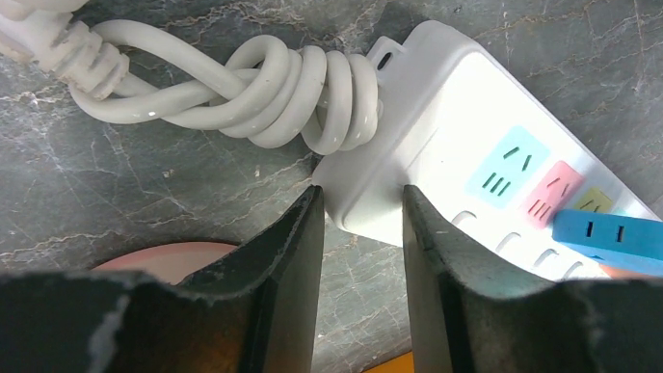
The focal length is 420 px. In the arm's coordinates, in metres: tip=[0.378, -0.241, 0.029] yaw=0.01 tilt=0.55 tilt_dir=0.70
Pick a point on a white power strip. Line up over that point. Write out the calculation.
White power strip: at (469, 142)
Spot straight below the gripper: (361, 195)
Error right in the picture ≈ 0.040 m
Error up in the picture ≈ 0.015 m
Picture right, in the arm's axes = (cos(yaw), sin(yaw)) = (cos(0.01), sin(0.01)) = (1.000, 0.010)
Picture up, in the arm's axes = (-sin(yaw), cos(yaw)) = (-0.010, 1.000)
Move = error right × picture right + error up × picture up = 0.040 × (1.000, 0.010) + 0.015 × (-0.010, 1.000) = (0.040, 0.015) m
Target = tip + move = (0.378, -0.241) + (0.040, 0.015) = (0.418, -0.226) m
Distance to move = √(0.040² + 0.015²) = 0.043 m
Lined up already (within 0.02 m)? 0.043 ≥ 0.02, so no
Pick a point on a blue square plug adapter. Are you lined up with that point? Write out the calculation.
Blue square plug adapter: at (645, 247)
Spot straight below the gripper: (361, 195)
Error right in the picture ≈ 0.110 m
Error up in the picture ≈ -0.035 m
Picture right, in the arm's axes = (cos(yaw), sin(yaw)) = (cos(0.01), sin(0.01)) = (1.000, 0.010)
Picture up, in the arm's axes = (-sin(yaw), cos(yaw)) = (-0.010, 1.000)
Move = error right × picture right + error up × picture up = 0.110 × (1.000, 0.010) + (-0.035) × (-0.010, 1.000) = (0.110, -0.034) m
Target = tip + move = (0.378, -0.241) + (0.110, -0.034) = (0.488, -0.275) m
Distance to move = √(0.110² + (-0.034)²) = 0.115 m
Lined up (within 0.02 m)? 0.115 ≥ 0.02, so no
